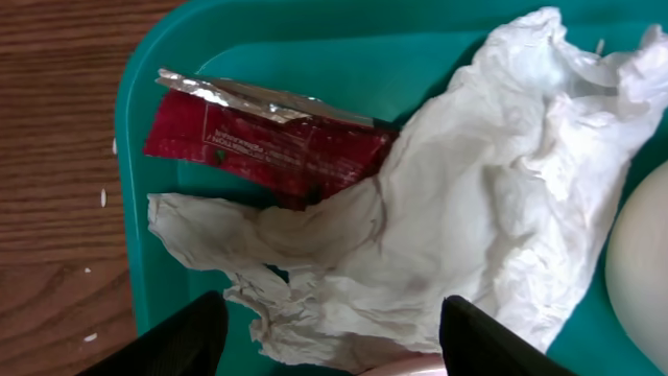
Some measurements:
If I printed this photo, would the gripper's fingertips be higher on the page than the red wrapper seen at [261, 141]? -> No
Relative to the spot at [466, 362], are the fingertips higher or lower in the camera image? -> Higher
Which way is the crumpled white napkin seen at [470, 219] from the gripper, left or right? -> Right
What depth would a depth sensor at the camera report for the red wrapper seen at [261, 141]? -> Approximately 0.108 m
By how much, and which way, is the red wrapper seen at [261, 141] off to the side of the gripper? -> Left: 0.022 m
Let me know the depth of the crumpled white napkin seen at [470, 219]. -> Approximately 0.110 m
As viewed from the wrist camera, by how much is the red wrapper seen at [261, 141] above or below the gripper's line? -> Up: 0.038 m
